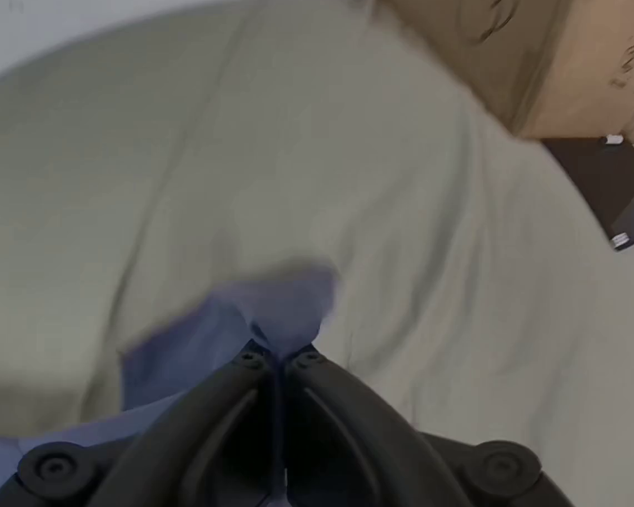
Question: Please tell me the depth of the point at (121, 106) as seen from the camera. (in meters)
Answer: around 0.320 metres

Question: Could you estimate how far the point at (156, 13) is from the camera? (in meters)
Answer: around 0.519 metres

Question: Let me know the depth of the point at (23, 286). (in meters)
Answer: around 0.195 metres

Question: Judging by depth only, is the point at (150, 91) nearer to the viewer than the point at (286, 191)?
Answer: no

Question: Estimate the depth separation of the point at (148, 22) relative to the point at (541, 195). (in meters)
Answer: around 0.239 metres

